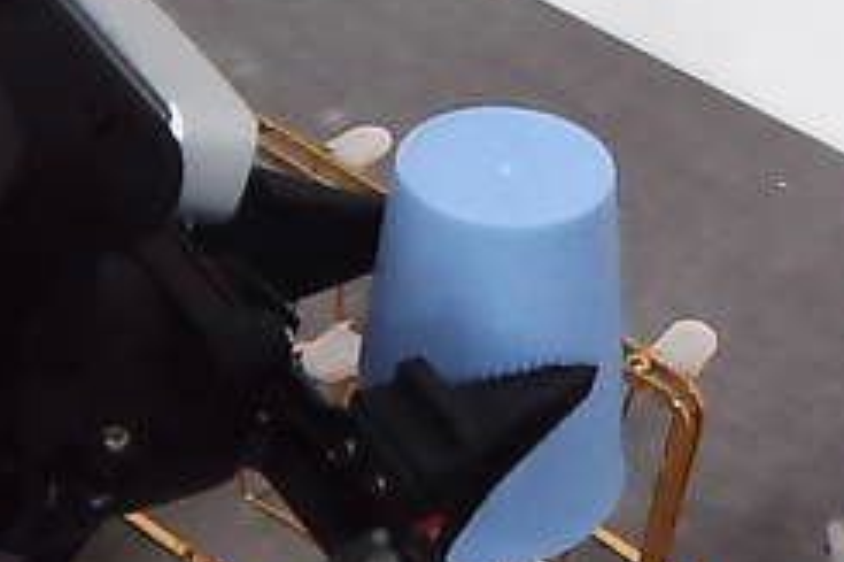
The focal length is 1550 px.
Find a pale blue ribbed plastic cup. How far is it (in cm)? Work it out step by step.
Location: (501, 218)
Opposite edges: (366, 337), (618, 337)
Size in pixels = 618 − 366 = 252 px
Physical size ≈ 6.2 cm
Depth = focal length × physical size / size in pixels = 1550 × 6.2 / 252 = 38.1 cm
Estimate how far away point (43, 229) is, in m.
0.312
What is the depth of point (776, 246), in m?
0.849
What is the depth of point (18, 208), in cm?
29.9
